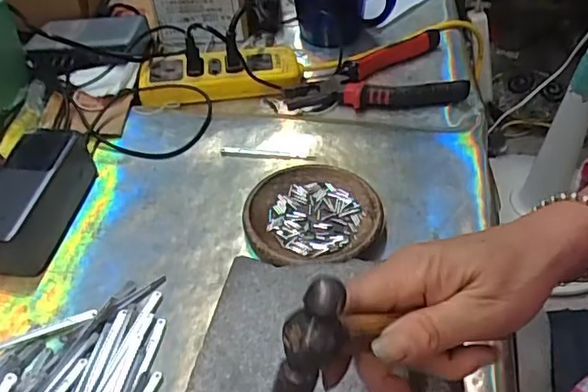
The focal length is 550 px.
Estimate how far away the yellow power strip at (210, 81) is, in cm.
61.2
